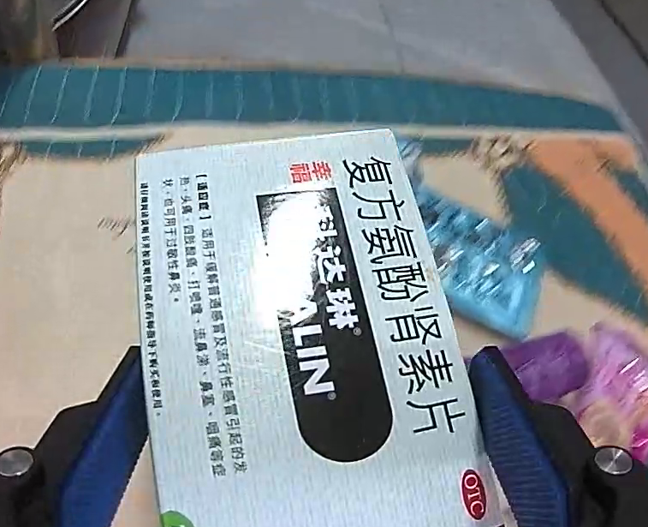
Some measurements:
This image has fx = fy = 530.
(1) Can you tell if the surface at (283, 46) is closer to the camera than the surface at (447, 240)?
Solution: Nope
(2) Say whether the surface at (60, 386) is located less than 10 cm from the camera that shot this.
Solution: Nope
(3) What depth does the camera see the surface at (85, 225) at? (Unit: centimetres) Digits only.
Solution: 24.6
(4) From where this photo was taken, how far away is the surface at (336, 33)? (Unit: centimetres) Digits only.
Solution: 76.7
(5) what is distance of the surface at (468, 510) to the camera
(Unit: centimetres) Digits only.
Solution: 9.7
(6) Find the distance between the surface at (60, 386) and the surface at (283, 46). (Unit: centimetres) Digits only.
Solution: 64.1
